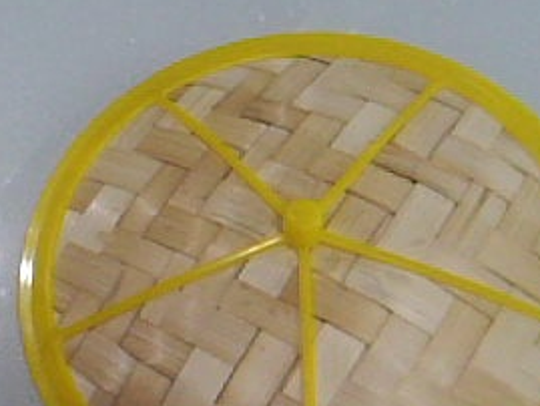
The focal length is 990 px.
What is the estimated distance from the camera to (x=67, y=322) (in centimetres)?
35.8

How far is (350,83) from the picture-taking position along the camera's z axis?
1.344ft

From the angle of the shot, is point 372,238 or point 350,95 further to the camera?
point 350,95

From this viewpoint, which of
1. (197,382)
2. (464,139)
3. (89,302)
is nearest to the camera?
(197,382)

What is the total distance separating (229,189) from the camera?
1.219 ft

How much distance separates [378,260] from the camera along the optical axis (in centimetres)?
35.4

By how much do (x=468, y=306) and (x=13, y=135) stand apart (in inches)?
8.19

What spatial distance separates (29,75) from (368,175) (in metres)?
0.170

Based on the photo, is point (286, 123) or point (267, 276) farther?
point (286, 123)

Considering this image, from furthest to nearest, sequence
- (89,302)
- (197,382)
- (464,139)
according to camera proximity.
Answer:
(464,139), (89,302), (197,382)

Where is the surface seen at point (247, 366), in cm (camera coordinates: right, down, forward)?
(-0.7, 5.6, 33.9)

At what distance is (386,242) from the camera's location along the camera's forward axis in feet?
1.175

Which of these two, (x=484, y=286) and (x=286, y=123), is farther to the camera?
(x=286, y=123)

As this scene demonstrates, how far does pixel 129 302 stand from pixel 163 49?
0.146 m

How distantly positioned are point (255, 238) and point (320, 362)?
51 millimetres

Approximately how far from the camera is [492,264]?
36.3cm

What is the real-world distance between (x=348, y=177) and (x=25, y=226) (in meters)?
0.136

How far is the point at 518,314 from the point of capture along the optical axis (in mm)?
356

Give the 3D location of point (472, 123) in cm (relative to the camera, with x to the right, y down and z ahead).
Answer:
(7.7, -3.0, 39.9)

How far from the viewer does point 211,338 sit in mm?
344

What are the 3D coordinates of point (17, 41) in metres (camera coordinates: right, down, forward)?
(-0.118, -0.076, 0.458)

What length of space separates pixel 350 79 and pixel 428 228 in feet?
0.261

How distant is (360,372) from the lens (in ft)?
1.108
